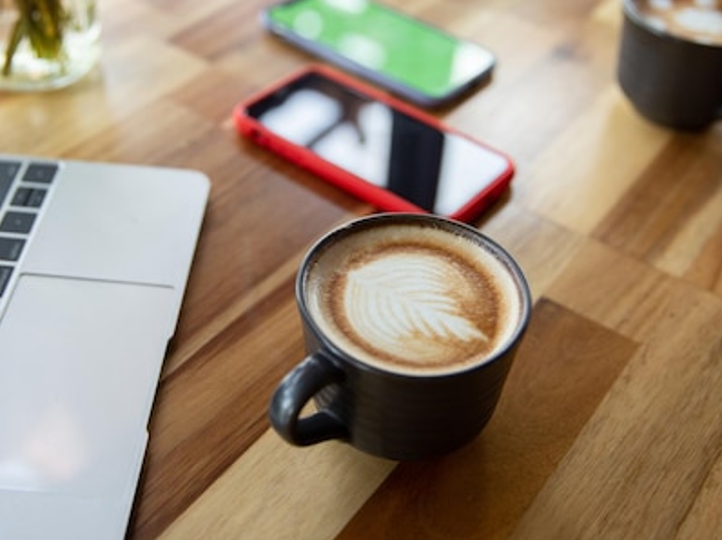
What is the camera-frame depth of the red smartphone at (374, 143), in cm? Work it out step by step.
Opposite edges: (258, 93), (489, 207)
Actual size parallel to the image plane: about 20.0 cm
Size in pixels = sqrt((489 - 258)^2 + (207 - 93)^2) = 258 px
Focal length: about 960 px
Depth = focal length * actual size / size in pixels = 960 * 20.0 / 258 = 74.4 cm
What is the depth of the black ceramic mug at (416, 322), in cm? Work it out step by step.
Opposite edges: (296, 304), (532, 304)
Actual size parallel to the image plane: about 12.7 cm
Size in pixels = 532 - 296 = 236 px
Depth = focal length * actual size / size in pixels = 960 * 12.7 / 236 = 51.7 cm
